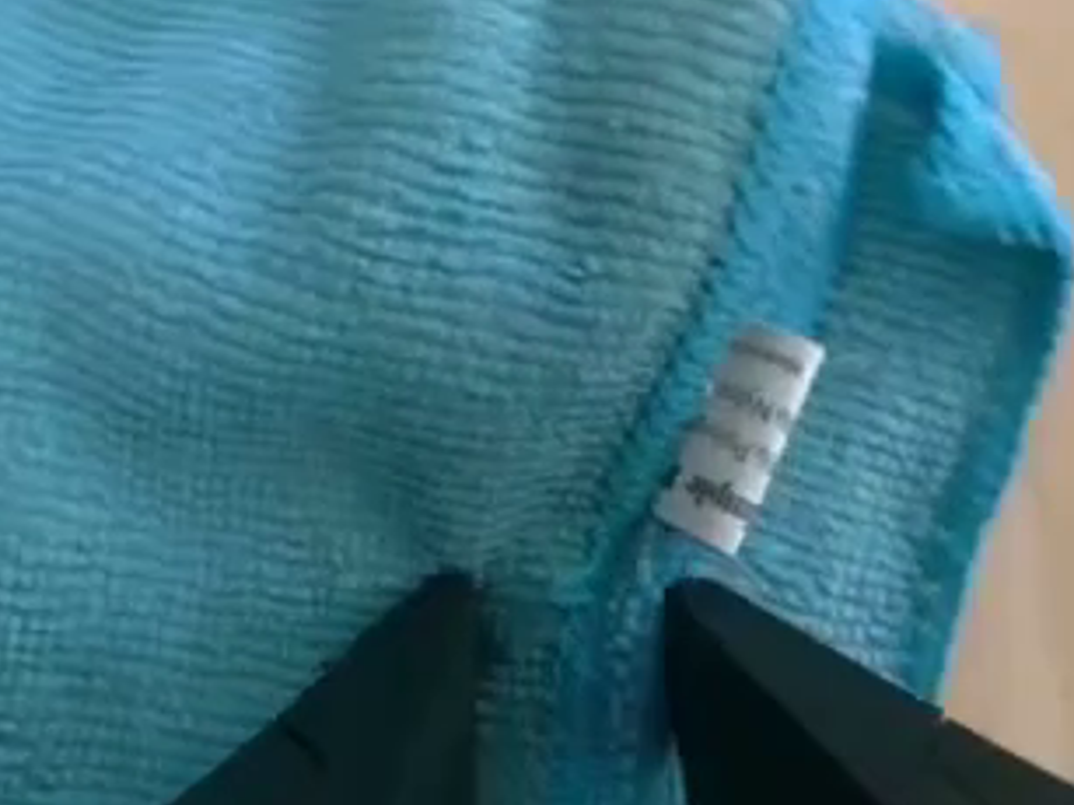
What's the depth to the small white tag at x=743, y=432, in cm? I'd say 10.2 cm.
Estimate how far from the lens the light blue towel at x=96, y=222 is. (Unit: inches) Somewhere near 4.2 in.
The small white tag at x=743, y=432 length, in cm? It comes to about 2.0 cm.
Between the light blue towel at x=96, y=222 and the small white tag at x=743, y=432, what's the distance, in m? My estimate is 0.063 m.
